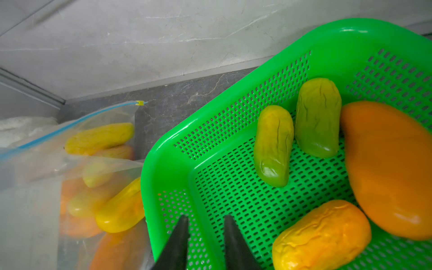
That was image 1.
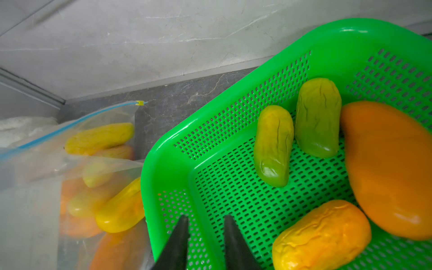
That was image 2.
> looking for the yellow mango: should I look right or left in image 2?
left
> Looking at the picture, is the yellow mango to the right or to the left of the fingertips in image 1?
left
